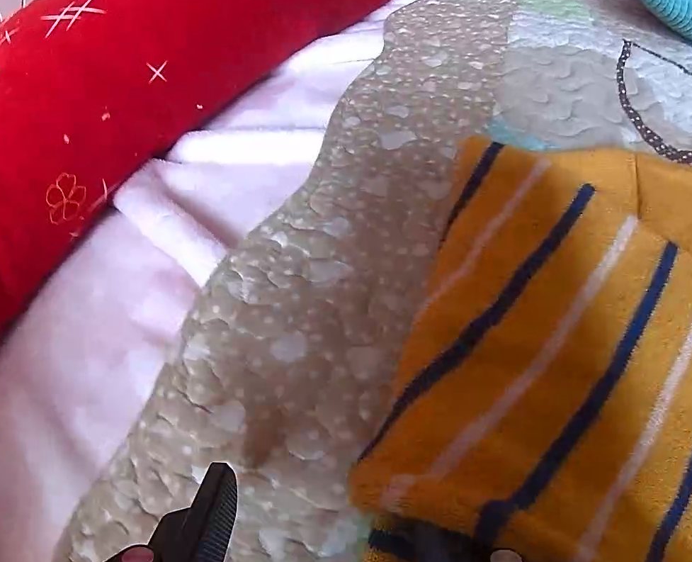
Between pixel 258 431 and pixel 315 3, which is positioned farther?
pixel 315 3

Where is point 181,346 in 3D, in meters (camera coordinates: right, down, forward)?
(-0.067, 0.026, 0.168)

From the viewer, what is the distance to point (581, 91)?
0.222m

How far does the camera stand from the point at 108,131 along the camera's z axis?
0.783 ft

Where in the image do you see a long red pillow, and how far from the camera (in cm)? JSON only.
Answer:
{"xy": [39, 156], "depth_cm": 20.9}

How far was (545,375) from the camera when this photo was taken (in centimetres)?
10.8

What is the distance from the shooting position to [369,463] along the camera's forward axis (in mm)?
104

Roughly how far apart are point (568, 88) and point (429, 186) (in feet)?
0.415

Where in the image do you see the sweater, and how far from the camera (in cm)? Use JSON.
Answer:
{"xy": [642, 369], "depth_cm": 10.4}

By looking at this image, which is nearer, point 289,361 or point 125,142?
point 289,361

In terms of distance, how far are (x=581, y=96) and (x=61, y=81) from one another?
30.9cm

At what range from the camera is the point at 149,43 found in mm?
236

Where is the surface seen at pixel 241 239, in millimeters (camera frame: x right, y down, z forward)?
(-47, -20, 197)

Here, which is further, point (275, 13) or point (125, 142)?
point (275, 13)

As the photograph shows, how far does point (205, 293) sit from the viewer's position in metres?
0.181

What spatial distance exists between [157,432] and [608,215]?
189 millimetres

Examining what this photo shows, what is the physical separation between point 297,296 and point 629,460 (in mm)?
131

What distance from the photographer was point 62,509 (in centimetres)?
14.5

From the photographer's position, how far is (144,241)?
0.810 ft
